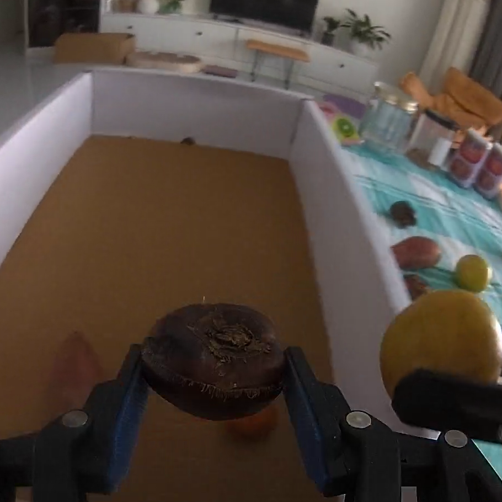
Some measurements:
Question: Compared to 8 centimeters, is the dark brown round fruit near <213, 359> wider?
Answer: nope

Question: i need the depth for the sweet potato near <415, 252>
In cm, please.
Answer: Looks like 32.8 centimeters.

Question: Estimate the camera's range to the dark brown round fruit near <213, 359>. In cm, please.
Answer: 9.5 centimeters.

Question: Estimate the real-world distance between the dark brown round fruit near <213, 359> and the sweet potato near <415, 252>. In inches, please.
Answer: The distance is about 12.8 inches.

